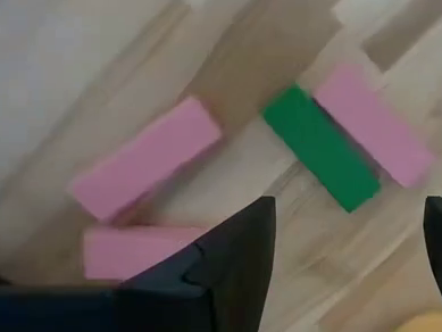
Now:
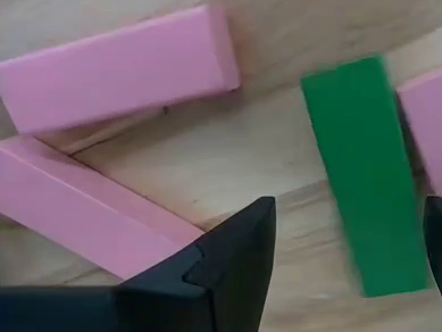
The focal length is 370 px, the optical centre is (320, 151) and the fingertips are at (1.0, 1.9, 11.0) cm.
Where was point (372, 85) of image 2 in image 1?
[299, 101]
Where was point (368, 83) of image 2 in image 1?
[297, 100]
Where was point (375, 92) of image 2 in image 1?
[303, 103]
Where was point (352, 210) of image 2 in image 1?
[319, 169]
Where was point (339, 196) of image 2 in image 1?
[309, 165]
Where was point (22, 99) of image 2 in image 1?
[95, 198]
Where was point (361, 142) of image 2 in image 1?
[308, 131]
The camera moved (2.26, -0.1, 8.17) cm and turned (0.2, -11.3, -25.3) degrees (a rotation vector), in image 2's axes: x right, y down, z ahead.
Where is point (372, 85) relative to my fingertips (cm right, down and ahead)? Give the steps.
Same point in image 1: (299, 101)
Lens distortion: small
Corrected for the turn = (299, 101) rotated by (-0.2, 11.3, 25.3) degrees = (394, 113)
Shift in y = 113 − 85 = 28 px
Pixels from centre = 113 − 151 = -38 px
Depth = (focal length × move down − pixels from centre × move ahead) ÷ shift = (370 × (-0.1) − (-38) × 8.17) ÷ 28 = (-37 − (-310.46)) ÷ 28 = 273.46 ÷ 28 = 9.8 cm
Right of the camera = (x − centre x) × depth ÷ focal length = (372 − 320) × 9.8 ÷ 370 = 1.4 cm
Down from the camera = (y − centre y) × depth ÷ focal length = (85 − 151) × 9.8 ÷ 370 = -1.7 cm
From the fingertips = (right, down, depth) − fingertips = (1.4, -1.7, 9.8) − (1.0, 1.9, 11.0) = (0.4, -3.6, -1.2) cm
Between the fingers? no
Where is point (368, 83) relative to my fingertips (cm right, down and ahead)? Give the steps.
Same point in image 1: (297, 100)
Lens distortion: small
Corrected for the turn = (297, 100) rotated by (-0.2, 11.3, 25.3) degrees = (392, 112)
Shift in y = 112 − 83 = 29 px
Pixels from centre = 112 − 151 = -39 px
Depth = (focal length × move down − pixels from centre × move ahead) ÷ shift = (370 × (-0.1) − (-39) × 8.17) ÷ 29 = (-37 − (-318.63)) ÷ 29 = 281.63 ÷ 29 = 9.7 cm
Right of the camera = (x − centre x) × depth ÷ focal length = (368 − 320) × 9.7 ÷ 370 = 1.3 cm
Down from the camera = (y − centre y) × depth ÷ focal length = (83 − 151) × 9.7 ÷ 370 = -1.8 cm
From the fingertips = (right, down, depth) − fingertips = (1.3, -1.8, 9.7) − (1.0, 1.9, 11.0) = (0.3, -3.7, -1.3) cm
Between the fingers? no
